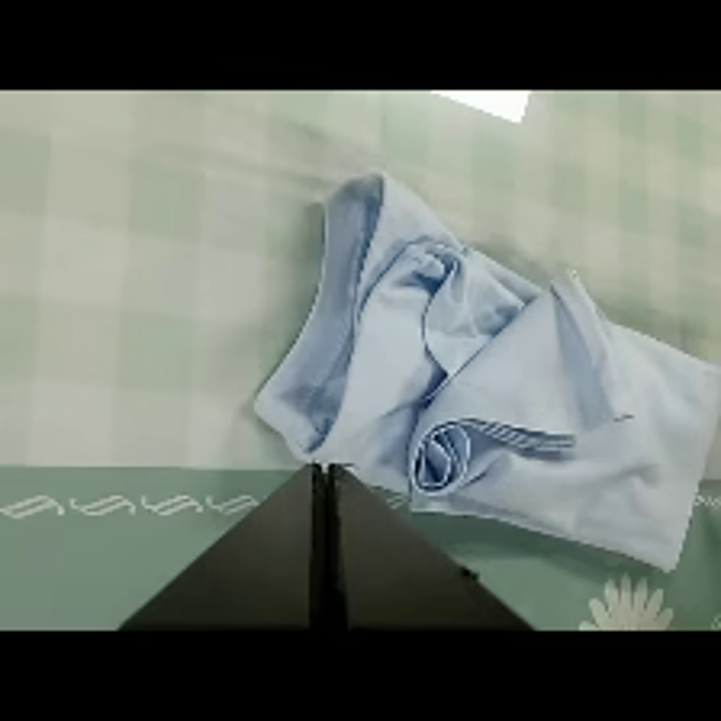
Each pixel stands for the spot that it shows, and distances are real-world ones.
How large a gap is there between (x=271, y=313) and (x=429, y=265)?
10.2cm

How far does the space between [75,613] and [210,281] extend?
0.176 m

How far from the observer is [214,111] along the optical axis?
418 mm

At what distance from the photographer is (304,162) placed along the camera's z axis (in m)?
0.447

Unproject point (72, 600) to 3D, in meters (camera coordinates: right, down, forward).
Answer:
(-0.121, 0.105, 0.356)

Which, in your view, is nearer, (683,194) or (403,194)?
(403,194)

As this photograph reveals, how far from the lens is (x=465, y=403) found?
0.471m

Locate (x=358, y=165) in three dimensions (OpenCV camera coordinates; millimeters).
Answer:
(14, -126, 468)

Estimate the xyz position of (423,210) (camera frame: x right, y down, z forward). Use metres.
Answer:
(0.053, -0.098, 0.466)

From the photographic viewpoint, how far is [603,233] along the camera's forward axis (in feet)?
1.942

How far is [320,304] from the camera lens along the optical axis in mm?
443

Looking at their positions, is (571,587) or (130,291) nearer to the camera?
(130,291)

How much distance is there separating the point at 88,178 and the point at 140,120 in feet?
0.141

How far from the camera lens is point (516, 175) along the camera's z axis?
0.545m

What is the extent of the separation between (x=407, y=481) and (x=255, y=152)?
0.211 meters

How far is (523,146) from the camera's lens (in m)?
0.550

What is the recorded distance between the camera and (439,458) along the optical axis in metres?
0.462

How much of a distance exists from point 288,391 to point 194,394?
0.055 metres

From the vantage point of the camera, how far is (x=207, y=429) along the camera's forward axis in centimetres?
40.1

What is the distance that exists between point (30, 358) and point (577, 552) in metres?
0.389
